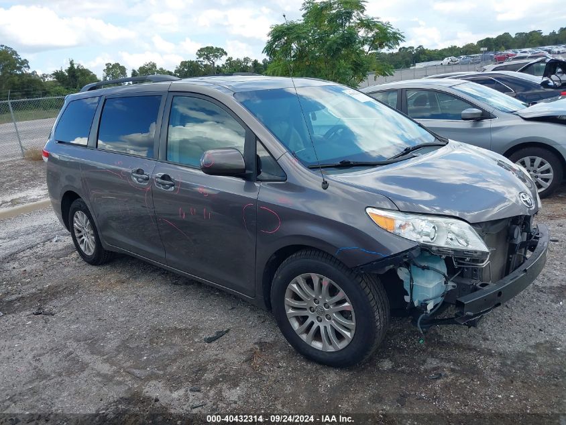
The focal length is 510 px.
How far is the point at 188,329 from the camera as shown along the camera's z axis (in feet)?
13.3

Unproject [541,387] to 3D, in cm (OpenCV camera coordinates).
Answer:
(153, 103, 300)

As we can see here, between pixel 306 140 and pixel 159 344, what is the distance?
1892 mm

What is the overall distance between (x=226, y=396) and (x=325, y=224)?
4.03 feet

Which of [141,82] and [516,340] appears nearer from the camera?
[516,340]

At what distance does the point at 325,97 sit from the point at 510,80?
26.6ft

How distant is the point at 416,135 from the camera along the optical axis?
4.29 metres

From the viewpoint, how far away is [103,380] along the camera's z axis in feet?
11.3

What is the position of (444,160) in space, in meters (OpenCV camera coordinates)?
(1.17, -0.37, 3.67)

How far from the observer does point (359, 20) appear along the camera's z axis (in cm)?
1240

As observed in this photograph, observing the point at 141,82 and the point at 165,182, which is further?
the point at 141,82

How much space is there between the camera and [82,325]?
4.29m

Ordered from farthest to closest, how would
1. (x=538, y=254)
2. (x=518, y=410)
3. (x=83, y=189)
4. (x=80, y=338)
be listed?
1. (x=83, y=189)
2. (x=80, y=338)
3. (x=538, y=254)
4. (x=518, y=410)

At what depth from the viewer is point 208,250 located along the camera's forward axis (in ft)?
12.9

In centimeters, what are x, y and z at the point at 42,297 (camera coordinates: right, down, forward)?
(-235, 83, 498)

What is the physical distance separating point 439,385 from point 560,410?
0.65 metres

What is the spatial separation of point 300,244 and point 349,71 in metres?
9.24

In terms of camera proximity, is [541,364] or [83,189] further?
[83,189]

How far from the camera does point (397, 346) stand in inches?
140

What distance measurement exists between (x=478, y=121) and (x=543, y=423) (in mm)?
5138

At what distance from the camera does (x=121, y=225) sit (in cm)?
479

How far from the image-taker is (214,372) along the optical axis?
11.2 ft

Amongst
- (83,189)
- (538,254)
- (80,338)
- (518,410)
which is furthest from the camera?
(83,189)
